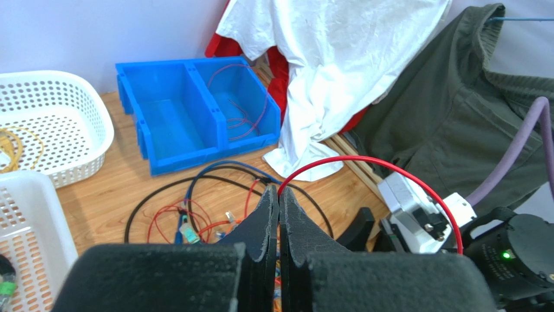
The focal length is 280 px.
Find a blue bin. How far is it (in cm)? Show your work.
Position in the image: (169, 117)
Endpoints: (187, 59), (214, 160)
Size in pixels = sqrt((214 - 187)^2 + (160 - 59)^2) = 105 px
Real size ≈ 25.0 cm
Depth = focal length * real size / size in pixels = 280 * 25.0 / 105 = 66.7 cm
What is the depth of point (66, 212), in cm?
48.3
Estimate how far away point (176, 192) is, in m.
0.574
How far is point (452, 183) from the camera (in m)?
0.509
